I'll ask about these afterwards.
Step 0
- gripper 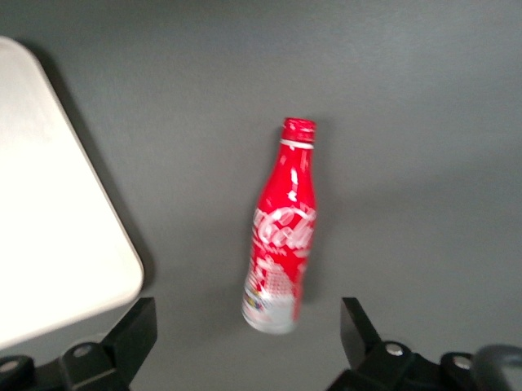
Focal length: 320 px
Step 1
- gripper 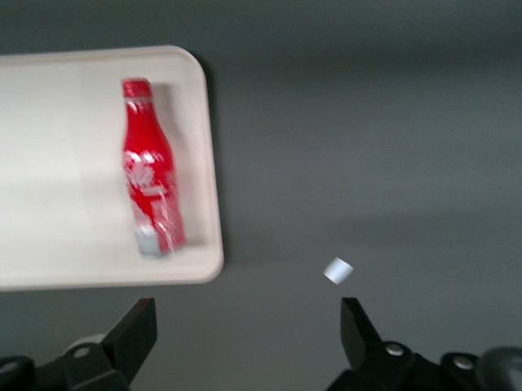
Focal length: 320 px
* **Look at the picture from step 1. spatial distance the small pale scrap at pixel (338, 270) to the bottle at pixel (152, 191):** 24.0 cm
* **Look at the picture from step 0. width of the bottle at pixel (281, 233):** 5.4 cm
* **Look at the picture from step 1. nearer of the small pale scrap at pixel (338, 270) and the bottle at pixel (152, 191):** The bottle
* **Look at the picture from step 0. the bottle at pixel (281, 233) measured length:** 19.1 cm
